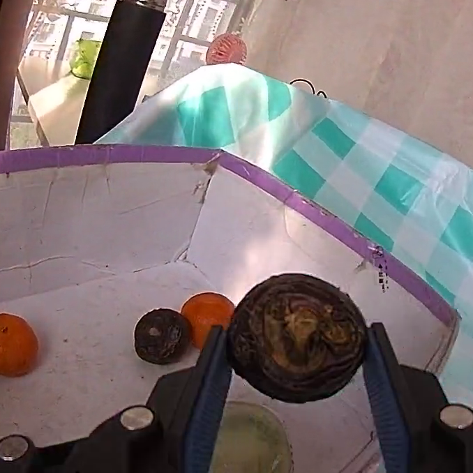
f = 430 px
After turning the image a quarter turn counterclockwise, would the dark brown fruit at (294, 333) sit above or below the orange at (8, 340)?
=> Above
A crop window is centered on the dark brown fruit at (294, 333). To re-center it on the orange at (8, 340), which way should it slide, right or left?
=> Left
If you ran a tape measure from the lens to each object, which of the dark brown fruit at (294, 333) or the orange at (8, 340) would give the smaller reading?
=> The dark brown fruit
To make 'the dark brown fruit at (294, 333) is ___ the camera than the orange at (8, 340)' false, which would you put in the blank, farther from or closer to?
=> Farther from
